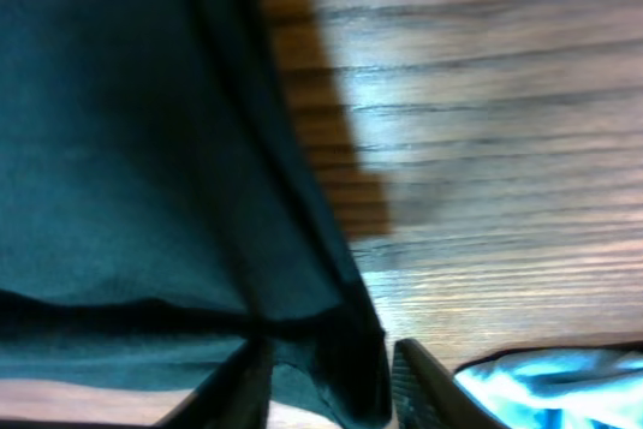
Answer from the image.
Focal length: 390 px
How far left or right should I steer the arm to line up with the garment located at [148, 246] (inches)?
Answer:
1.7 in left, approximately.
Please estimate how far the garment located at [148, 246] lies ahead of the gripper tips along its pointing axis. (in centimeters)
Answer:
0.9 cm.
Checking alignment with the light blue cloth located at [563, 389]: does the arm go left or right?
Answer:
It's right for the light blue cloth located at [563, 389].
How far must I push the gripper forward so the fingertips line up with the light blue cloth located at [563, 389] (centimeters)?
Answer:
Still 3.5 cm.
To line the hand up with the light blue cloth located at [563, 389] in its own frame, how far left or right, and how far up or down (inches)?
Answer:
The sideways and vertical offset from the gripper's axis to the light blue cloth located at [563, 389] is 3.5 in right and 2.0 in down.
